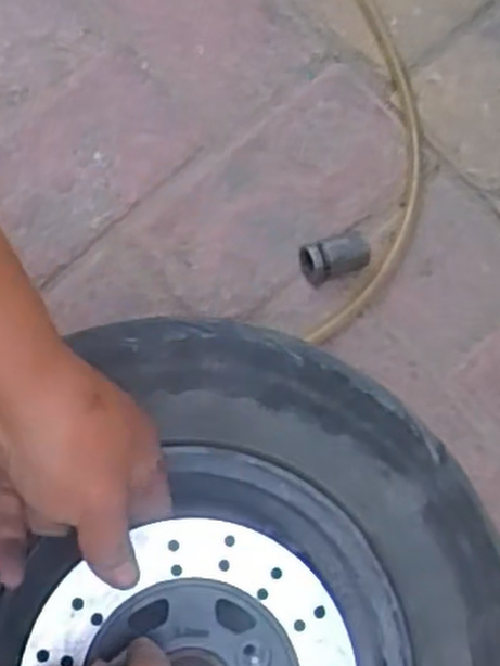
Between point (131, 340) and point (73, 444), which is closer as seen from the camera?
point (73, 444)

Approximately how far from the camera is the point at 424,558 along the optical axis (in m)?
0.433

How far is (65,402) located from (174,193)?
0.783ft

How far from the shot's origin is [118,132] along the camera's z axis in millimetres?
540

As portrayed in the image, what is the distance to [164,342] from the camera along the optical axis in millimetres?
433

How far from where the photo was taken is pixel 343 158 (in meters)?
0.552

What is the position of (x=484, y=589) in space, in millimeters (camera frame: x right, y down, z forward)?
(115, 126, 435)

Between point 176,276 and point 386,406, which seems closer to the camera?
point 386,406

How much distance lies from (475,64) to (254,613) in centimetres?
38.9

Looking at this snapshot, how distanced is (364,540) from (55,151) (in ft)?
0.993

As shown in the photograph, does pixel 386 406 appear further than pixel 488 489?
No

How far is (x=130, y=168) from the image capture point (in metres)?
0.536

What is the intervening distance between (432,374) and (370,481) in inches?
4.96

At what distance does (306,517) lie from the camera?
1.452 ft

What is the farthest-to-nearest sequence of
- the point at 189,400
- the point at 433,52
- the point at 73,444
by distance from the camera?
1. the point at 433,52
2. the point at 189,400
3. the point at 73,444

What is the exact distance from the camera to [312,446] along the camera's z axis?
1.419 ft

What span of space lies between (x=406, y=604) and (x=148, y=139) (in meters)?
0.316

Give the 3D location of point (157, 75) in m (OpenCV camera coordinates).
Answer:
(-0.061, -0.171, 0.551)

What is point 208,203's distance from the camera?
1.766ft

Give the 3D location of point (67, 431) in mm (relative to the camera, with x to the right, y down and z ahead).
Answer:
(-71, 38, 330)

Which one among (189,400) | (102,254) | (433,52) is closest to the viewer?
(189,400)

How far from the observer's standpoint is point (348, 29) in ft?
1.881

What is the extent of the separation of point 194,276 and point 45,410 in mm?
219
